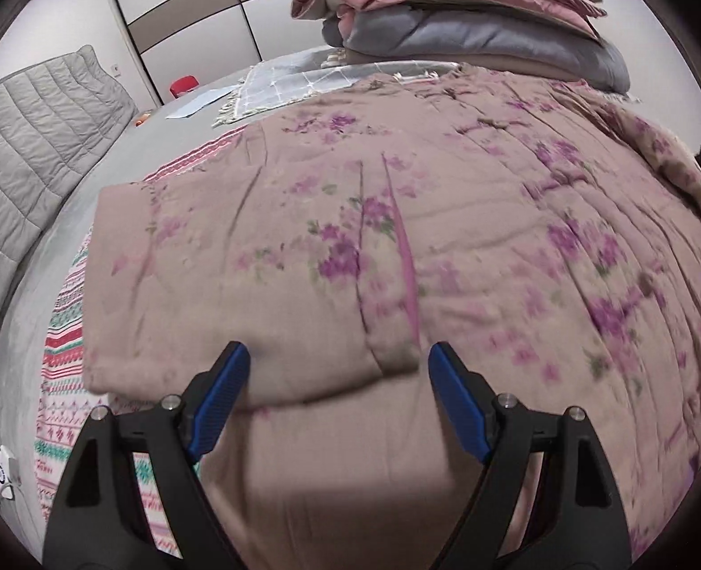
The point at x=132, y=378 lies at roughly 4 inches from the camera.
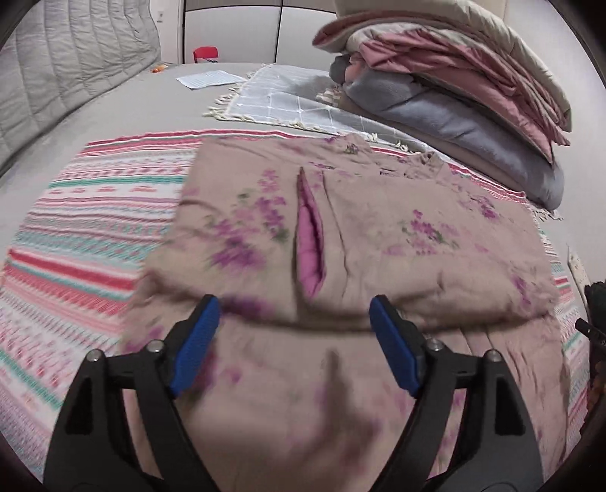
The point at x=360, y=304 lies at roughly 6 inches from the camera.
